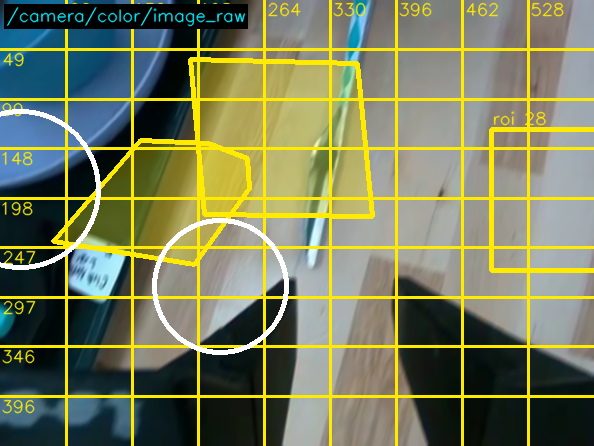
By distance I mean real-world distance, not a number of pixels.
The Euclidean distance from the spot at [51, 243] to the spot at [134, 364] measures 106 millimetres.
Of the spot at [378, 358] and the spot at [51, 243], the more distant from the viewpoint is the spot at [51, 243].
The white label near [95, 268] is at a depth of 274 millimetres.
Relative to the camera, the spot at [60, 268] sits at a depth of 284 millimetres.
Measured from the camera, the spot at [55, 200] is 308 millimetres away.
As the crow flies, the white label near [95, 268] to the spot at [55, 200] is 75 millimetres.
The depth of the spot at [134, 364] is 268 millimetres.
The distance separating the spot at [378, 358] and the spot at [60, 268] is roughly 224 millimetres.
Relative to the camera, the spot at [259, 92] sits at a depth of 306 millimetres.
